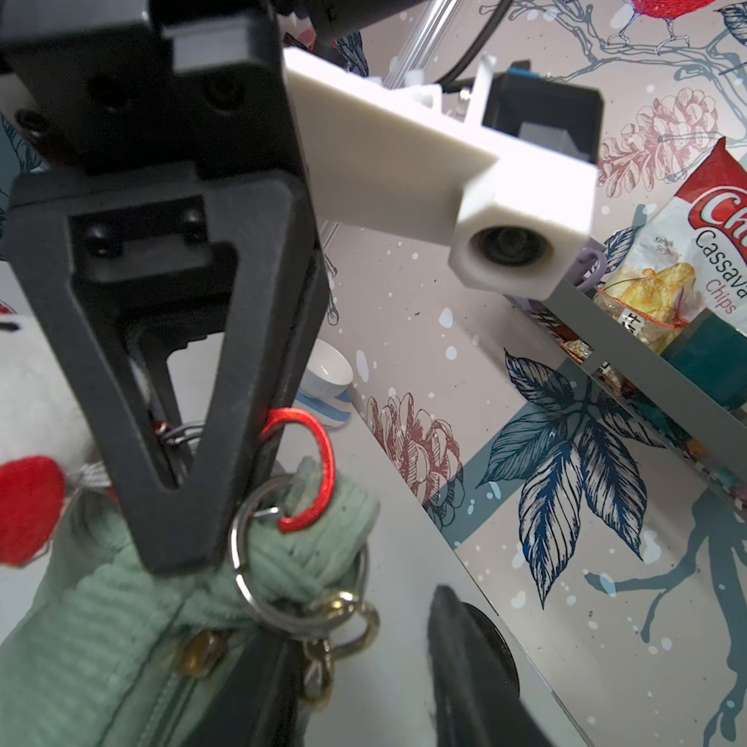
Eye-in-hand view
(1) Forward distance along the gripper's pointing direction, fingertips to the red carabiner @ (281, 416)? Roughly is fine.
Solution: For the fingertips to be even with the red carabiner @ (281, 416), the arm must advance 0.02 m.
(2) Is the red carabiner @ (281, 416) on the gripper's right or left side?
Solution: With respect to the fingers, the red carabiner @ (281, 416) is located on the left.
